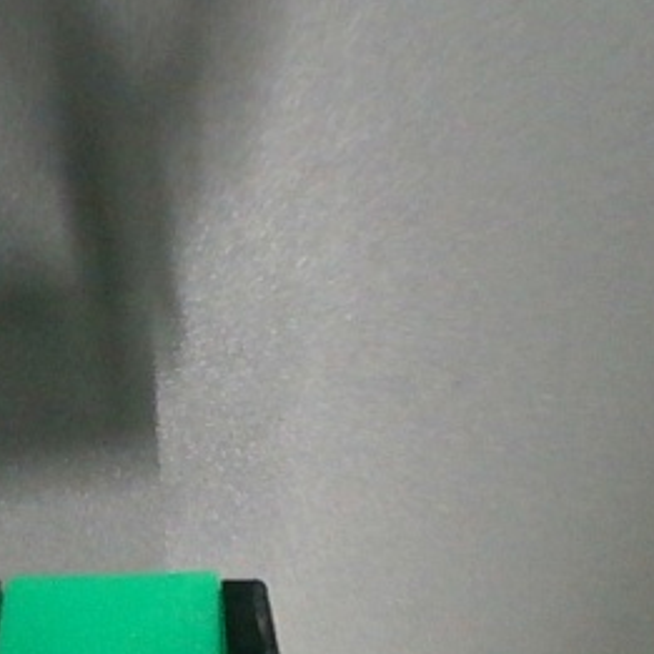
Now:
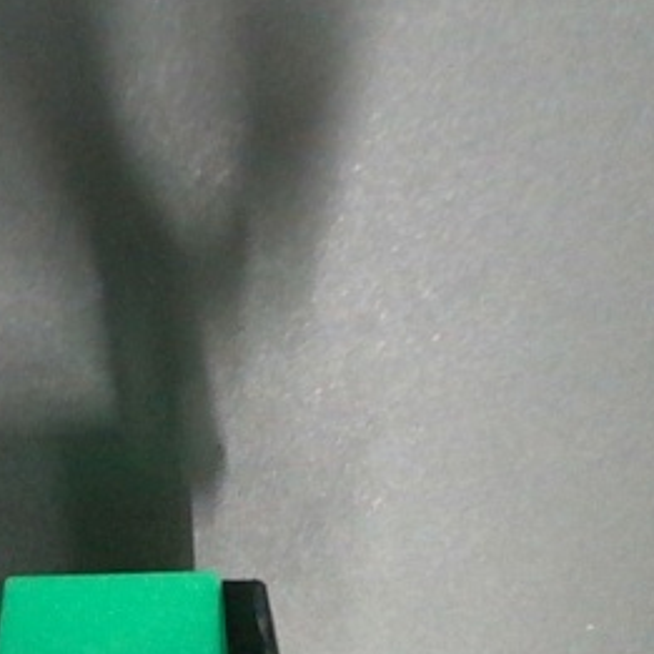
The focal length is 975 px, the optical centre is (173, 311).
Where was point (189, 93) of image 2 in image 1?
[47, 498]
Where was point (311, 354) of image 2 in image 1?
hidden
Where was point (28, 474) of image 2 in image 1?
out of view
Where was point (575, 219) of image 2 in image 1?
[310, 549]
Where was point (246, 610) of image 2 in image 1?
on the gripper
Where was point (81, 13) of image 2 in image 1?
out of view
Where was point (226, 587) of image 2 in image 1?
on the gripper
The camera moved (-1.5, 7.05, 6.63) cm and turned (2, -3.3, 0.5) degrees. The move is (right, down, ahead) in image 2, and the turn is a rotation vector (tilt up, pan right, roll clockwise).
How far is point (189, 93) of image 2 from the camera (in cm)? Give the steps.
In image 1: (47, 498)
Lens distortion: small
Corrected for the turn = (47, 498) rotated by (-2, 3.3, -0.5) degrees = (105, 533)
Disparity in y = 533 − 93 = 440 px
Pixels from centre = 533 − 311 = 222 px
Depth = (focal length × move down − pixels from centre × move ahead) ÷ disparity = (975 × 7.05 − 222 × 6.63) ÷ 440 = (6873.75 − 1471.86) ÷ 440 = 5401.89 ÷ 440 = 12.3 cm
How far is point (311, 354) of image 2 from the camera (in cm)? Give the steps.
In image 1: hidden, so can't triangulate
Depth ≈ 14.8 cm
